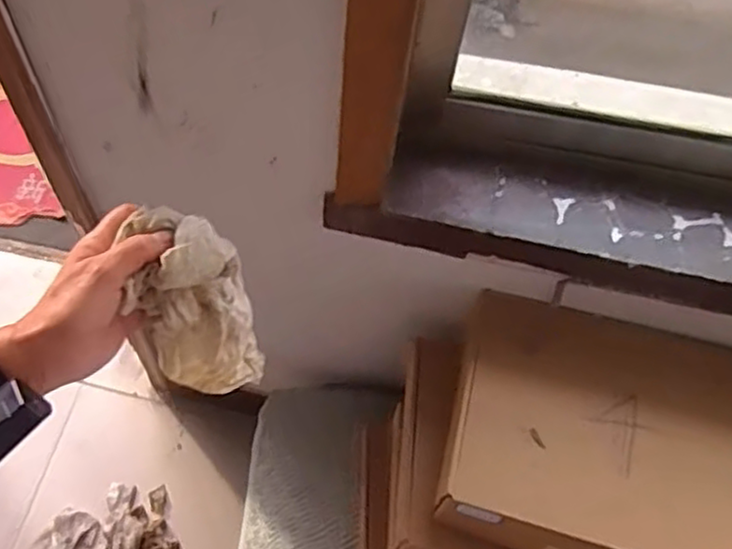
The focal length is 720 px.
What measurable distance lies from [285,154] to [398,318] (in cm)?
33.3

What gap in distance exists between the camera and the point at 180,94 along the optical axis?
27.37 inches

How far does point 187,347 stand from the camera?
1.782ft

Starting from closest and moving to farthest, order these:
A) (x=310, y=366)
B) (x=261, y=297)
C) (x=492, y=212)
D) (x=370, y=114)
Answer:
1. (x=370, y=114)
2. (x=492, y=212)
3. (x=261, y=297)
4. (x=310, y=366)

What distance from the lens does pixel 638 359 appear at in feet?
2.781

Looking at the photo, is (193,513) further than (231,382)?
Yes

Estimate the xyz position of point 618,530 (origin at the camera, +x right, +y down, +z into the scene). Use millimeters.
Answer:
(246, 256, 768)

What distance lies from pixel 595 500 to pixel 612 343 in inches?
6.90

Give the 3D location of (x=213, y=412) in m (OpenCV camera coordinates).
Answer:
(-0.327, 0.292, 1.487)

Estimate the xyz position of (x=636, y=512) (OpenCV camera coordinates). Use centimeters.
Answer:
(26.7, 24.0, 77.8)

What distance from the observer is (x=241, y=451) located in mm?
1446

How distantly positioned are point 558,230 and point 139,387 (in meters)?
1.042

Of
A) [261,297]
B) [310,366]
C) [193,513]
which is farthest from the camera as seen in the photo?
[193,513]

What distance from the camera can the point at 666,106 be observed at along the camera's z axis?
3.050ft

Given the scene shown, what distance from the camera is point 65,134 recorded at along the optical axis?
0.758 m

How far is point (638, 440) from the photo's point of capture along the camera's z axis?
32.01 inches

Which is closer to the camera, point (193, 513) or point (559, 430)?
point (559, 430)

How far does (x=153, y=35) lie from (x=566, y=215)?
17.79 inches

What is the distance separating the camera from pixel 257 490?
3.825 ft

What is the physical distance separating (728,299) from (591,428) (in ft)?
0.622

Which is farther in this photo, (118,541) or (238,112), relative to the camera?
(118,541)

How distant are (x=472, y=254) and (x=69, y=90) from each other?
46.7cm

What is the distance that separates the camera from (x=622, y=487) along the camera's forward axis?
0.791 metres
